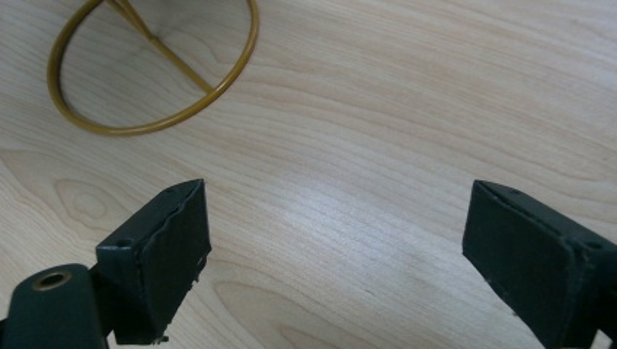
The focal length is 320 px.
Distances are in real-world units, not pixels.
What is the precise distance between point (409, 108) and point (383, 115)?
0.01 metres

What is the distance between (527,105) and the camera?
0.553ft

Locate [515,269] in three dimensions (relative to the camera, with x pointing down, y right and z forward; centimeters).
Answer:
(2.2, 4.8, 7.3)

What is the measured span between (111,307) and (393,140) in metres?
0.15

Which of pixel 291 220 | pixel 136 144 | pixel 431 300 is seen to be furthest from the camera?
pixel 136 144

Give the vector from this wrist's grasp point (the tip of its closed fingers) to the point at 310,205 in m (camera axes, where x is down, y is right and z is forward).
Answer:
(0.010, -0.007, 0.054)

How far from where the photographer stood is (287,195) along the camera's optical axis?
171 mm

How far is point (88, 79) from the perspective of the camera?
0.23 metres

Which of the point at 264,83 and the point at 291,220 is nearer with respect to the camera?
the point at 291,220

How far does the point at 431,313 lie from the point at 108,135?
215mm

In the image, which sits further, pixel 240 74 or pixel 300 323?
pixel 240 74

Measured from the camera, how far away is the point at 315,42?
207 mm

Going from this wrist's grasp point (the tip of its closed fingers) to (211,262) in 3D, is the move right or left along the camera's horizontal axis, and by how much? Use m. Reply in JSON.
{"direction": "left", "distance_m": 0.059}

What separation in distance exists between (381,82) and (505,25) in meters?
0.08

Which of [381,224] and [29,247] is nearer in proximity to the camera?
[381,224]

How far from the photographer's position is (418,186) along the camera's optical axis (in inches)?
6.36

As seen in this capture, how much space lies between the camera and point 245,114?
0.19 metres

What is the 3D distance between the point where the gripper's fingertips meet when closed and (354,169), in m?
0.06

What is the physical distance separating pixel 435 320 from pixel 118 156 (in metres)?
0.20

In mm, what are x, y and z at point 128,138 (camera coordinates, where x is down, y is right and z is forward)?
(-23, -115, 202)

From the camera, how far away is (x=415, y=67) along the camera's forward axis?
18.8 cm

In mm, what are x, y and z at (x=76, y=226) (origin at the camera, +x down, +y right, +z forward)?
(31, -136, 184)

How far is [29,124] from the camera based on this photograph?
0.22m

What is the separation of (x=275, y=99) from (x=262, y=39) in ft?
0.17

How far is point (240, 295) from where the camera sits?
0.16m

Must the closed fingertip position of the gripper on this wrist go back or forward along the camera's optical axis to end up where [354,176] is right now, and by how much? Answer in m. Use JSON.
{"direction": "forward", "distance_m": 0.056}

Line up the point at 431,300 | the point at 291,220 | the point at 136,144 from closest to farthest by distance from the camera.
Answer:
the point at 431,300, the point at 291,220, the point at 136,144
